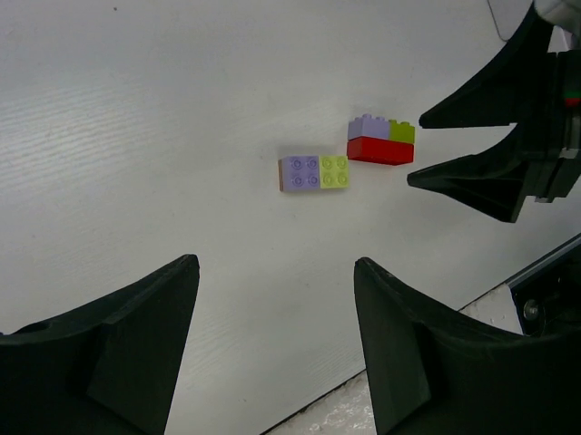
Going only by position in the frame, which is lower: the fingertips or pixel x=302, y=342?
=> Pixel x=302, y=342
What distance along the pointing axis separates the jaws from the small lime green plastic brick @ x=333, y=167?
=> About 180 mm
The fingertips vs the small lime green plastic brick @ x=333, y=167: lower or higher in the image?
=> Lower
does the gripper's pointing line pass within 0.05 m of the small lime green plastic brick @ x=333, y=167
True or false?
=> False
